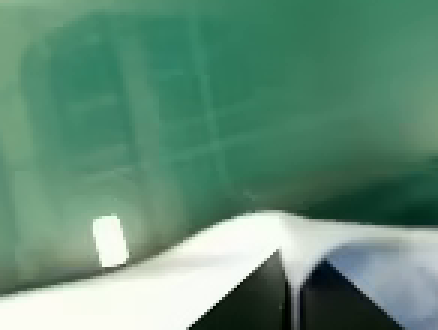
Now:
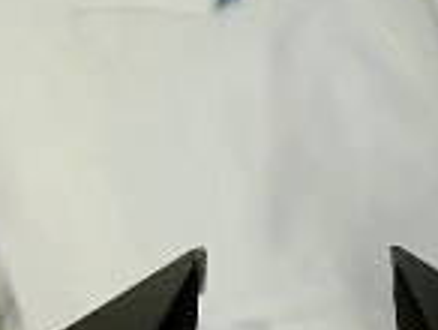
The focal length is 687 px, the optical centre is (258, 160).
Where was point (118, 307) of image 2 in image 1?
on the gripper
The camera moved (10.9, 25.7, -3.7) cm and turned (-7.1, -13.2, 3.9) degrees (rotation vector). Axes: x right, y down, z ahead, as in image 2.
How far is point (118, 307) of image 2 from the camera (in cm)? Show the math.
Same point in image 1: it moves with the camera, so can't triangulate
Depth by eye ≈ 13.2 cm
